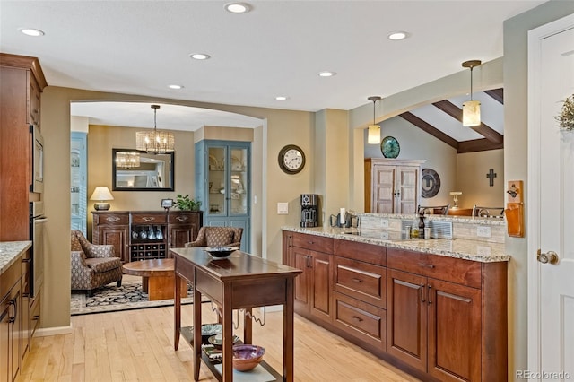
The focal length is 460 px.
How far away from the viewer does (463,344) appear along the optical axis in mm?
2805

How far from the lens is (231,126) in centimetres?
793

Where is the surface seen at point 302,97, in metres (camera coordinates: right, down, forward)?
(0.16, -0.96, 4.67)

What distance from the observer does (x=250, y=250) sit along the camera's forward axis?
8.05 m

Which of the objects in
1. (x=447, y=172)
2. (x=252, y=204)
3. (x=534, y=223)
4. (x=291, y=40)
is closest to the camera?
(x=534, y=223)

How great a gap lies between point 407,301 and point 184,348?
6.25 ft

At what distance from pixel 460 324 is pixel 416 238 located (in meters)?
1.11

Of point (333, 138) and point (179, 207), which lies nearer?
point (333, 138)

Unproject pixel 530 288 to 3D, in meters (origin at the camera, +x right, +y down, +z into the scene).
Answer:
(1.37, 0.55, 2.56)

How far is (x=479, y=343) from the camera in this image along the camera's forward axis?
2699 mm

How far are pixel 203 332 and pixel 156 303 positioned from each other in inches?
81.0

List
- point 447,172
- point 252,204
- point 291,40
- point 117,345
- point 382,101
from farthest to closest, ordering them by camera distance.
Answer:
point 447,172
point 252,204
point 382,101
point 117,345
point 291,40

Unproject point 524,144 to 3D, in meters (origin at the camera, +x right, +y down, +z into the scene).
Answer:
(1.37, -0.27, 2.64)

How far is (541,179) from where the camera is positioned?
8.25 feet

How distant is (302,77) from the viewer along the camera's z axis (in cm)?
394

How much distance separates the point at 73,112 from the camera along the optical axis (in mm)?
6613

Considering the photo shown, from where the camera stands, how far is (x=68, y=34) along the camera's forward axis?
2.90m

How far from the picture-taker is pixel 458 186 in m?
9.52

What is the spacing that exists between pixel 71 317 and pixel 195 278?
2.36 metres

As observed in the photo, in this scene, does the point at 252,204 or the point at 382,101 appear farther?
the point at 252,204

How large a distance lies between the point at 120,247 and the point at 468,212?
5624mm

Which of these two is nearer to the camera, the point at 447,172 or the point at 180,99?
the point at 180,99

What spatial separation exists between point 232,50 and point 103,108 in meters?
3.73
